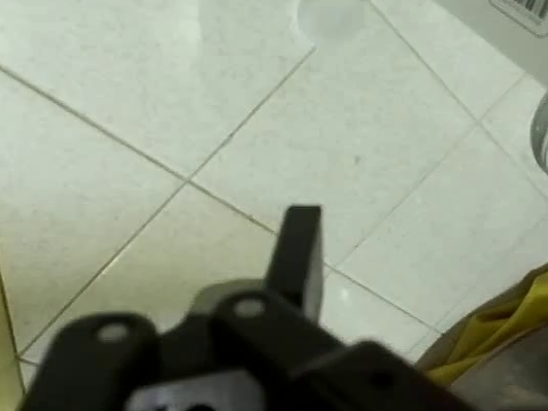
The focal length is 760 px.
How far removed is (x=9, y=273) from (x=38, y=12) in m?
0.113

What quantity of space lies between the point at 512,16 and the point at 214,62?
119 mm

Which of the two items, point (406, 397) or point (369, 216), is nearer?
point (406, 397)

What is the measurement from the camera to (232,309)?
0.118 m

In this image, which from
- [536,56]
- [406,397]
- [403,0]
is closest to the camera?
[406,397]

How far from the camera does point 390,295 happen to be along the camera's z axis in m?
0.442

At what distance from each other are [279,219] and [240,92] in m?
0.077

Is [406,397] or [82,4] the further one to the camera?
[82,4]

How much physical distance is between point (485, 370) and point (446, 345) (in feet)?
0.116

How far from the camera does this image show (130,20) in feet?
0.923

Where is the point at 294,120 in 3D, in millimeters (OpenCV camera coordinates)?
(9, -38, 337)

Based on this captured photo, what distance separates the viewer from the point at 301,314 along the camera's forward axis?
0.382 ft

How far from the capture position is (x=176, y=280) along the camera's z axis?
367 millimetres

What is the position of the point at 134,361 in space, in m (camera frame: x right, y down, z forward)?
(-0.018, 0.021, 0.107)

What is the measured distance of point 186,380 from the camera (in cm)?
11.6

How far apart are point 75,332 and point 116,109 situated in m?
0.197

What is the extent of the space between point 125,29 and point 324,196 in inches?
5.27

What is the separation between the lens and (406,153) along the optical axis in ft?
1.243

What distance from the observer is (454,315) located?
0.481m

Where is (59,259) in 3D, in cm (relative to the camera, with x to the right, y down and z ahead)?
(-8.8, 2.2, 33.3)

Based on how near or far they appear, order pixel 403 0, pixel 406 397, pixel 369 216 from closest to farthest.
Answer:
pixel 406 397 → pixel 403 0 → pixel 369 216

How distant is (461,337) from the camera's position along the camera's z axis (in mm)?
490
